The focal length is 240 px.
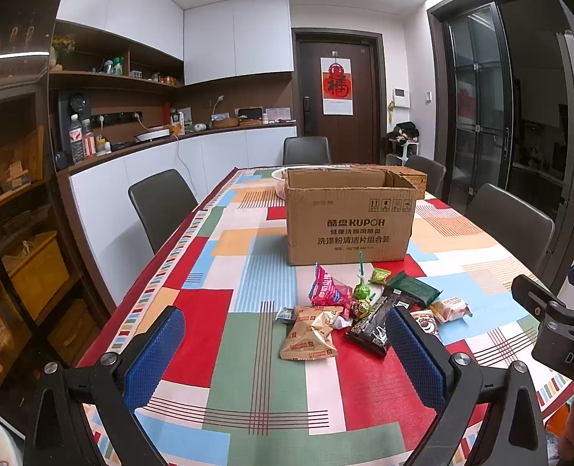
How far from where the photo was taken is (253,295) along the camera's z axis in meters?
0.383

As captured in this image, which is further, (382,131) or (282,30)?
(382,131)

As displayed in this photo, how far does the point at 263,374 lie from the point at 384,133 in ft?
8.641

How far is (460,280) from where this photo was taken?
0.368m

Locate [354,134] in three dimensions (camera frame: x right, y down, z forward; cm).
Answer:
(76.1, -110.3, 250.5)

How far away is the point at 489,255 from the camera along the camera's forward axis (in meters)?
0.427

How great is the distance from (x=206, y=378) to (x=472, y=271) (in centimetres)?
50.6

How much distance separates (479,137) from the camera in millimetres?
1291

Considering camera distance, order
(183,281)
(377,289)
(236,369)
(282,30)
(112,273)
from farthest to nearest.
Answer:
1. (282,30)
2. (112,273)
3. (183,281)
4. (377,289)
5. (236,369)

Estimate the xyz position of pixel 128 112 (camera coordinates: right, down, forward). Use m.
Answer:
(-1.237, -0.954, 1.439)

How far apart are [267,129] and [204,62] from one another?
35.54 inches

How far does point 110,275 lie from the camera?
0.892 m

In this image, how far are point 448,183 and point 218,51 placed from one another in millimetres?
2402

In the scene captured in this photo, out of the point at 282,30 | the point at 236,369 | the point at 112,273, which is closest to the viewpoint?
the point at 236,369

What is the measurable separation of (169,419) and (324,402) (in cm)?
17.2

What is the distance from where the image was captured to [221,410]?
0.665 feet

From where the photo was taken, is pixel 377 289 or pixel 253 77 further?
pixel 253 77

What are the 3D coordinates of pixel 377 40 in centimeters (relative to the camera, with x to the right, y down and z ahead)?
(96.3, -205.1, 184.4)

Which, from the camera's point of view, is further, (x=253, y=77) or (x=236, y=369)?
(x=253, y=77)

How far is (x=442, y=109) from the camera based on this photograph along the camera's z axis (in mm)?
1588

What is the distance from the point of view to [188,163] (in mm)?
1803

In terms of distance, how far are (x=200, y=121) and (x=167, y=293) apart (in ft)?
7.715

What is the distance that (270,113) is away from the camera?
219.8 centimetres
